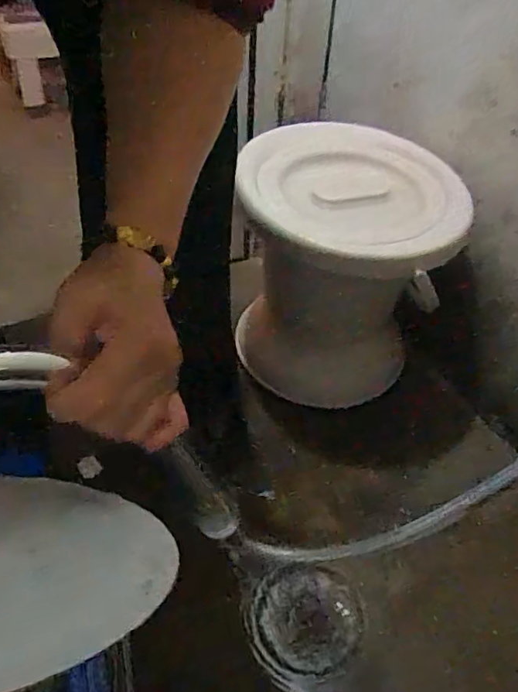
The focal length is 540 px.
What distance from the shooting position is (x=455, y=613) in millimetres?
575

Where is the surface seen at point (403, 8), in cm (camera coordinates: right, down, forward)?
(19.7, -45.7, 72.8)

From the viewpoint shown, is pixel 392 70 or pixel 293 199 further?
pixel 392 70

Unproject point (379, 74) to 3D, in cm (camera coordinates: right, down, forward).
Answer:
(17.9, -40.4, 80.3)

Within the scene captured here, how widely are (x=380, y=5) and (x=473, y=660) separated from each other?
835 millimetres

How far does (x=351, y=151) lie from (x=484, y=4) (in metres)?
0.224

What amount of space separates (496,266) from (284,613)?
50.4 centimetres

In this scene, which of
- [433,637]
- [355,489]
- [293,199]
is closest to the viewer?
[433,637]

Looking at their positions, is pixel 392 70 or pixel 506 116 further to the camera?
pixel 392 70

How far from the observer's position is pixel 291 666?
61.0 cm

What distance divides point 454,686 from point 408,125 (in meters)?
0.689

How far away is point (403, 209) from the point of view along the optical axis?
670 mm

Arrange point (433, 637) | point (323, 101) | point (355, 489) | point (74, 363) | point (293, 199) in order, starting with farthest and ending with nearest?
point (323, 101)
point (355, 489)
point (293, 199)
point (433, 637)
point (74, 363)

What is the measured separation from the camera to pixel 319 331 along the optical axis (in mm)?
821

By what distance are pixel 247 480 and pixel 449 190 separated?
472mm

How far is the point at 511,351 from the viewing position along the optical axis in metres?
0.702

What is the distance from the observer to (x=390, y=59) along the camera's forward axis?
30.40 inches

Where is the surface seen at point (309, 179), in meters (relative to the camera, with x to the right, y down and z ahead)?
(0.065, -0.214, 0.693)

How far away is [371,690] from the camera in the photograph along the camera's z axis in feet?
1.888

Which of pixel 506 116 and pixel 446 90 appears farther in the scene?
pixel 446 90

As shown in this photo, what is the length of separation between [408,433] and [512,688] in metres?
0.332

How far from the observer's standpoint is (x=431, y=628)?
586mm

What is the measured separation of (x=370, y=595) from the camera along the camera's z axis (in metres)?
0.612
